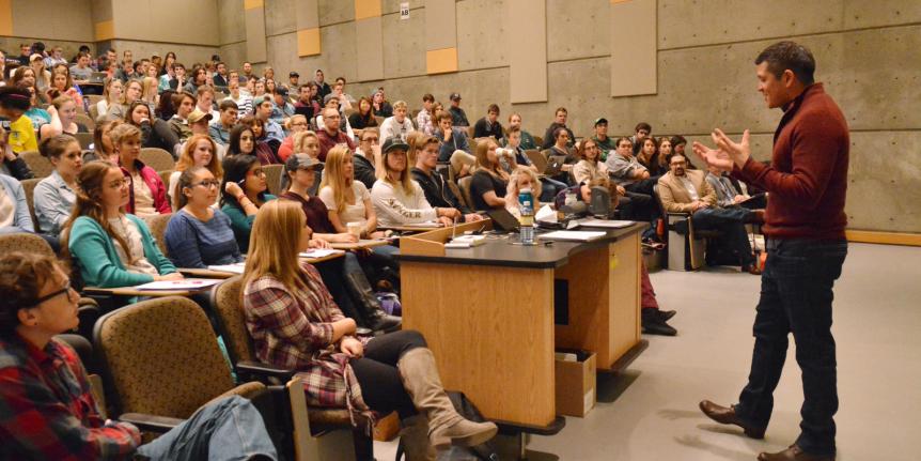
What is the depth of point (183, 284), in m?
2.871
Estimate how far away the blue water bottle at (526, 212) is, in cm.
328.7
